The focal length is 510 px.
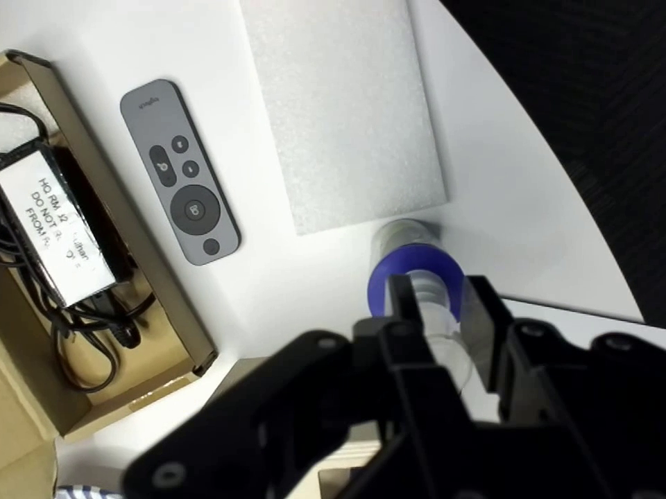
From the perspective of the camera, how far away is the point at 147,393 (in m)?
0.379

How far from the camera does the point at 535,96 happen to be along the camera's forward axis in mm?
1101

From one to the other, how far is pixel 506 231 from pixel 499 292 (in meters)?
0.048

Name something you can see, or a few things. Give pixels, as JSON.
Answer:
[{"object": "small clear lid", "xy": [451, 360]}]

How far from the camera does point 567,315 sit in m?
0.387

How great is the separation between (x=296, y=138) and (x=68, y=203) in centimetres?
16.4

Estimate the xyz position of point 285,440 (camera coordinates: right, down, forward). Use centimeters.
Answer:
(-1.0, 3.9, 10.3)

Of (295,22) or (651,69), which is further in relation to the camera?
(651,69)

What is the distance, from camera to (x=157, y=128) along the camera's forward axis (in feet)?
1.258

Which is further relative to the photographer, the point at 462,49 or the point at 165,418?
the point at 165,418

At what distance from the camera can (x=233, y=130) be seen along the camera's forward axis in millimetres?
383

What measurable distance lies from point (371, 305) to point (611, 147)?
1.063 meters

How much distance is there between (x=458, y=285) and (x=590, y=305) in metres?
0.198

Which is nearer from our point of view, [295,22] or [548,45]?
[295,22]

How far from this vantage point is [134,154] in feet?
1.286

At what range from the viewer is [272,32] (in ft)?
1.208

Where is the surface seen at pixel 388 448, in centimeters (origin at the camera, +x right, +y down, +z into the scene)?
(1.0, 3.6, 9.1)

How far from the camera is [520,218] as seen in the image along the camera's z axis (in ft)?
1.243
